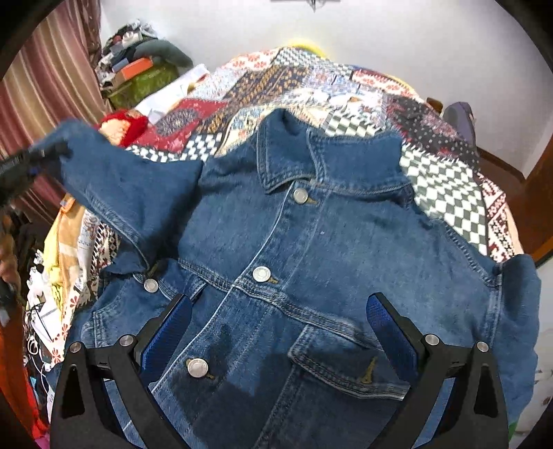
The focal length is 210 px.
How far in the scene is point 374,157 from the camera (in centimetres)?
21.9

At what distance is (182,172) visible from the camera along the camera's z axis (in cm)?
24.4

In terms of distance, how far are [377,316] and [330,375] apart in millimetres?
73

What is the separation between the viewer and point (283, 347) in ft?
0.487

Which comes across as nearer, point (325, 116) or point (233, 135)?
point (325, 116)

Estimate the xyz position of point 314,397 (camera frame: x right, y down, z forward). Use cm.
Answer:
(2.5, 11.8, 11.7)

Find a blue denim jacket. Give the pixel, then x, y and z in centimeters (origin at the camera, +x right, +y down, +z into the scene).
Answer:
(311, 249), at (3.2, 1.6, 20.7)

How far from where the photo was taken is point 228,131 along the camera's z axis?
343mm

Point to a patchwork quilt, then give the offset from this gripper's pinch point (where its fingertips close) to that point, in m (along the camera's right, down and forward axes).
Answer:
(442, 186), offset (0.233, -0.103, 0.104)

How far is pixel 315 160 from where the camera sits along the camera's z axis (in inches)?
9.52

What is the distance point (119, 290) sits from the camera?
0.661 feet

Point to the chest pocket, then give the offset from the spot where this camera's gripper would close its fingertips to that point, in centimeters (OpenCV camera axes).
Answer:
(345,362), offset (5.0, 6.4, 0.7)

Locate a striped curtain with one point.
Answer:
(41, 96)

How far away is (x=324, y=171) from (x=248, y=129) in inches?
6.81

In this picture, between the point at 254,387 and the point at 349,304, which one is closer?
the point at 254,387

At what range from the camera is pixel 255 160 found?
244 mm

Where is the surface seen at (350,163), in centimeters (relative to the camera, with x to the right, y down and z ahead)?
(8.3, -8.1, 22.9)

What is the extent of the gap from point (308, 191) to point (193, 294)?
0.162 metres

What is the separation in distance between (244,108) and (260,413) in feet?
1.503

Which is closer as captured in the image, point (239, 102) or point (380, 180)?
point (380, 180)

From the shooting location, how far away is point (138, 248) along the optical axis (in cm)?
17.3
